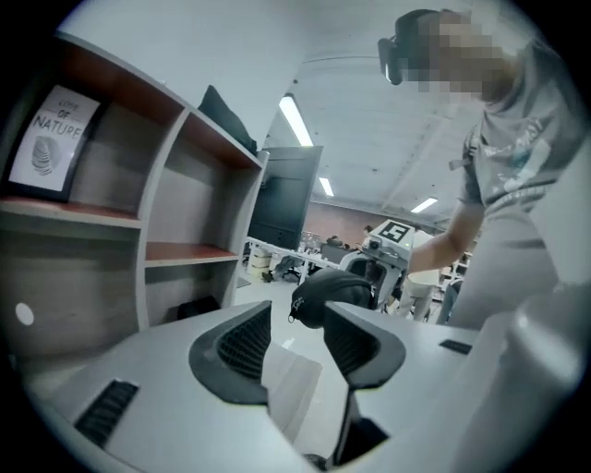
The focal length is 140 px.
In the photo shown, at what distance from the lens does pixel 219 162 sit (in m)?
0.38

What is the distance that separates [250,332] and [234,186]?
44.4cm

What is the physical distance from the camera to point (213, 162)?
35.8 cm

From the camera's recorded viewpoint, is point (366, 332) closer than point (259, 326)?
Yes

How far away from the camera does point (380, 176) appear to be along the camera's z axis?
2897mm

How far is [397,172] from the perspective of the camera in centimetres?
247.6

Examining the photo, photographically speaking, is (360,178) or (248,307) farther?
(360,178)

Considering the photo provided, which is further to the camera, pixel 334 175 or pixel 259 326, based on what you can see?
pixel 334 175

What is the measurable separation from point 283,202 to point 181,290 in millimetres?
716

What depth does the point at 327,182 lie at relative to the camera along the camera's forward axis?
3371 millimetres

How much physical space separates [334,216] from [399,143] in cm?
317.1

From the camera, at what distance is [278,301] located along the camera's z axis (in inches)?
81.55

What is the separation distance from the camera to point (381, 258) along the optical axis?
0.813ft

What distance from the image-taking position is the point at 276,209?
0.90m

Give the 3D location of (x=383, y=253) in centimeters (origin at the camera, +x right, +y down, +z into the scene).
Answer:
(16.9, 3.5, 24.9)

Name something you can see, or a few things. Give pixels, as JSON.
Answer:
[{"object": "case", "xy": [334, 296]}]

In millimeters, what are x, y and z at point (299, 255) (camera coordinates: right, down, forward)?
(25, 342, 2396)

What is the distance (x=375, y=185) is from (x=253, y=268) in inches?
144.66
